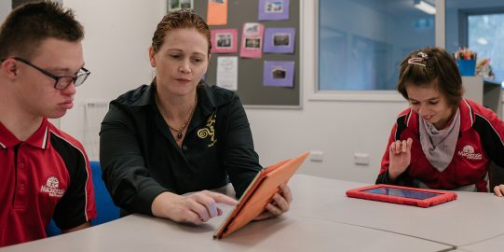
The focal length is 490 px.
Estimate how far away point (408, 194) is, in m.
1.433
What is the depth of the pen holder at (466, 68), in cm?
268.8
